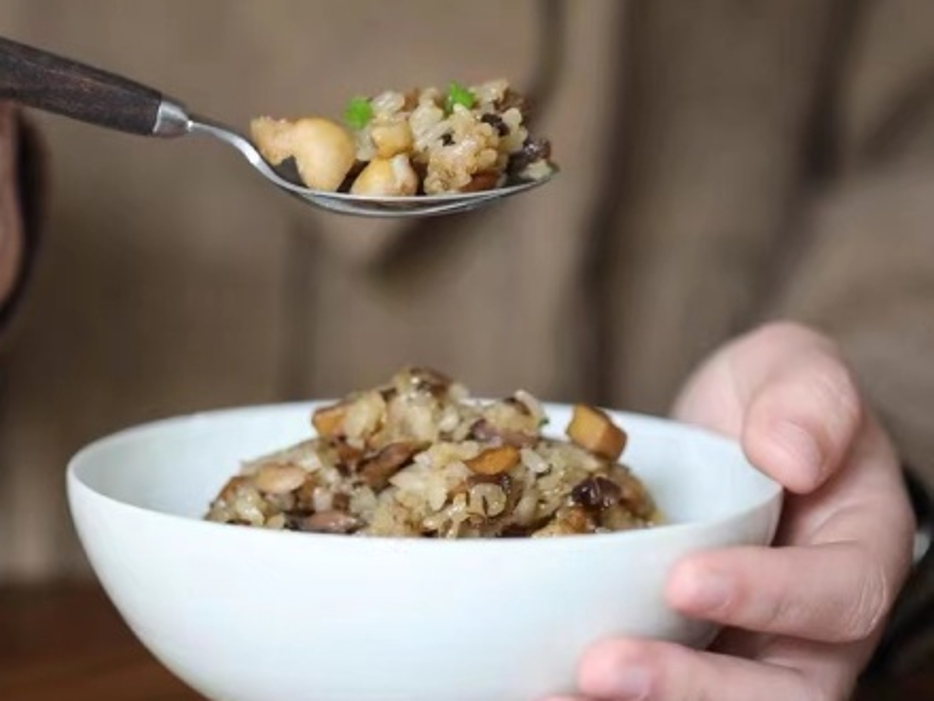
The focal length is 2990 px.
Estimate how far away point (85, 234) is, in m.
0.787
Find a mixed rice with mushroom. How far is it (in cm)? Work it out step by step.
Location: (443, 471)
Edges: (223, 488), (634, 475)
Span in the image = √((634 - 223)² + (488 - 475)²) = 411 px
True span ≈ 8.1 cm
Depth = focal length × true span / span in the image = 2990 × 8.1 / 411 = 58.9 cm
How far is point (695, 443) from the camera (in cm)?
64.4
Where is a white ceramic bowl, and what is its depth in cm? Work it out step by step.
Location: (386, 608)
Edges: (106, 589), (710, 634)
Span in the image = √((710 - 106)² + (634 - 589)²) = 606 px
True span ≈ 11.0 cm
Depth = focal length × true span / span in the image = 2990 × 11.0 / 606 = 54.3 cm
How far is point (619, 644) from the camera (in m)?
0.539
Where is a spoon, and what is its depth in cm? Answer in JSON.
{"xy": [140, 111], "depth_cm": 59.5}
